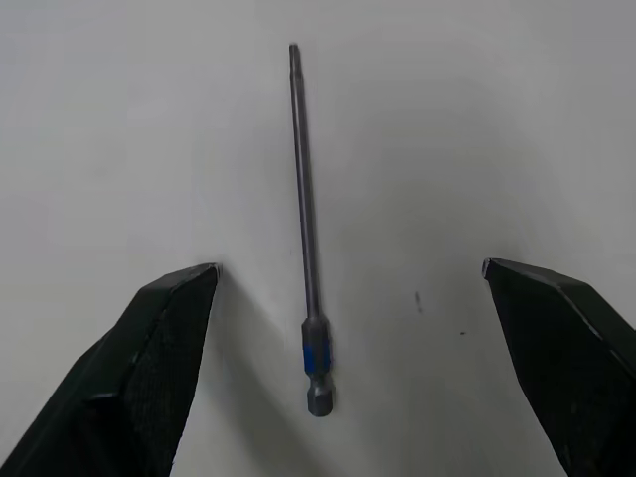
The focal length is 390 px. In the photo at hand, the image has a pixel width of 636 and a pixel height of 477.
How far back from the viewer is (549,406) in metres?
0.074

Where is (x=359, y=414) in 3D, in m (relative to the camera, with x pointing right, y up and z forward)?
(0.013, -0.047, 0.104)

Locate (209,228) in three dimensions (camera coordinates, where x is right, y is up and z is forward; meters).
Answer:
(-0.028, 0.003, 0.106)

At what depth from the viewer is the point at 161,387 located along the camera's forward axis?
0.067 meters

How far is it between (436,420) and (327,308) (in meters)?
0.041

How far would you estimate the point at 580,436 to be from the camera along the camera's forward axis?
6.5 cm

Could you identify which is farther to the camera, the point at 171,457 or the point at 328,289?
the point at 328,289

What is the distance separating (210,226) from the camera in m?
0.106

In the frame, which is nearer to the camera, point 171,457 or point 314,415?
point 171,457

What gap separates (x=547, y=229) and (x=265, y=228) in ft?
0.258

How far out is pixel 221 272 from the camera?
4.14 inches

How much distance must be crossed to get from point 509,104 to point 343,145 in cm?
5.0

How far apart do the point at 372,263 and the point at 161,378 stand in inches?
2.34

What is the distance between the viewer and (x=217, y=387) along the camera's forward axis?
10.1 cm

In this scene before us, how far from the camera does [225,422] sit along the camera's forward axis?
10.1cm

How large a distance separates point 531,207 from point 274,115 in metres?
0.076

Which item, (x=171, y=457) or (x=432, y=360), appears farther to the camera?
(x=432, y=360)

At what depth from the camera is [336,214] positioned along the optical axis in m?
0.106

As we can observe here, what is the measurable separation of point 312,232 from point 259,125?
0.033 metres

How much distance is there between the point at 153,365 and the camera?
0.064 metres

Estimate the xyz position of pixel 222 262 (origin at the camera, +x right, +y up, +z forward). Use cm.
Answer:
(-2.4, -0.7, 10.6)
